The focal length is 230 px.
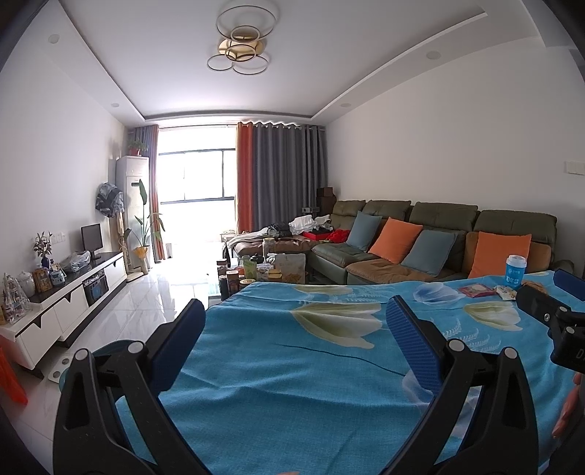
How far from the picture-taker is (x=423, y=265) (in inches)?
53.36

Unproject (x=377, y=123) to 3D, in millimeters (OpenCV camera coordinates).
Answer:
(990, -1355, 2370)

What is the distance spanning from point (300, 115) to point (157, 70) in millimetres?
2334

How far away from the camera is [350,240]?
2.275 meters

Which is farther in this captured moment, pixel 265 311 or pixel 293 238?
pixel 293 238

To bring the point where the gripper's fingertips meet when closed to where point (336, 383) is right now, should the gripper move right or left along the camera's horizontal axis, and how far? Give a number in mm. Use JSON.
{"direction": "right", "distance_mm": 43}

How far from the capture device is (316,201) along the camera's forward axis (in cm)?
370.4

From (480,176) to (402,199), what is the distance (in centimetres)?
92.2

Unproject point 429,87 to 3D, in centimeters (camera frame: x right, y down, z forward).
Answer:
(127.6, -140.9, 152.1)

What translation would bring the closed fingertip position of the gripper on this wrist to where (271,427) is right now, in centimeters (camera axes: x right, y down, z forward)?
(-2.1, 13.4, 1.2)

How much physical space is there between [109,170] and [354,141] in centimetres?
347.7

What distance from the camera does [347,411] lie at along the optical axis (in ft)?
0.513

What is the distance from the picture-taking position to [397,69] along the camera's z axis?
160.1 cm

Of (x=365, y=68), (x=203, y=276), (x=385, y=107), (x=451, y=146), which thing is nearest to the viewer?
(x=451, y=146)

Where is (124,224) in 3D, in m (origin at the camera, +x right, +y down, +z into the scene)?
(-2.320, -0.148, 2.395)

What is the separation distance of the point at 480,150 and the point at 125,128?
14.540ft

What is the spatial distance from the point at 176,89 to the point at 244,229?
229.2 cm

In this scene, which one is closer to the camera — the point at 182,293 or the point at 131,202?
the point at 182,293

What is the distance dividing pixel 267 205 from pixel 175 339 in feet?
11.541

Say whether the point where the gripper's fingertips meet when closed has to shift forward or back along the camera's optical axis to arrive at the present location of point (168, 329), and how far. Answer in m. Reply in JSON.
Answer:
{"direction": "back", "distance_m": 0.055}

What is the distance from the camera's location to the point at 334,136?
132.42 inches

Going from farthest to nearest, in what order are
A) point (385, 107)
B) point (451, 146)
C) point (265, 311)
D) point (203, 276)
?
point (203, 276)
point (385, 107)
point (451, 146)
point (265, 311)

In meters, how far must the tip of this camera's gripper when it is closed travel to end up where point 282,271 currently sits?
1.023

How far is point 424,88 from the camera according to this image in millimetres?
1579

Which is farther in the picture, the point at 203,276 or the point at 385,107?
the point at 203,276

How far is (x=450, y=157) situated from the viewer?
146.2 centimetres

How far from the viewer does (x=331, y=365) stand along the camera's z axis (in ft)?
0.746
